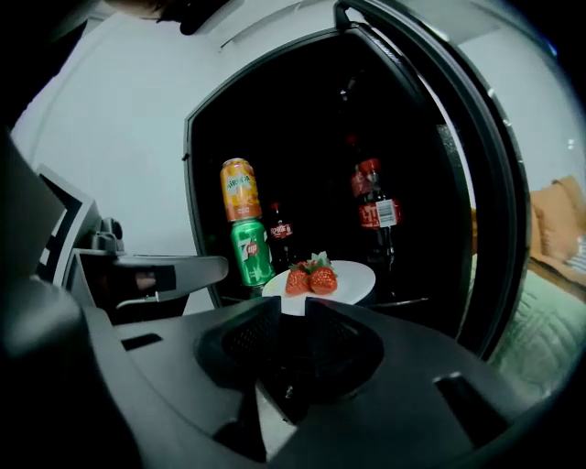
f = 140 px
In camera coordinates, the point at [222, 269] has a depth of 12 cm.
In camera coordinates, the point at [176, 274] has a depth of 8 cm.
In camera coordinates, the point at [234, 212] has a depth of 21 cm.
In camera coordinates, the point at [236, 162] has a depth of 21 cm.
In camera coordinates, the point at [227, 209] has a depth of 22 cm.
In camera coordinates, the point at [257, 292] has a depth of 22 cm.
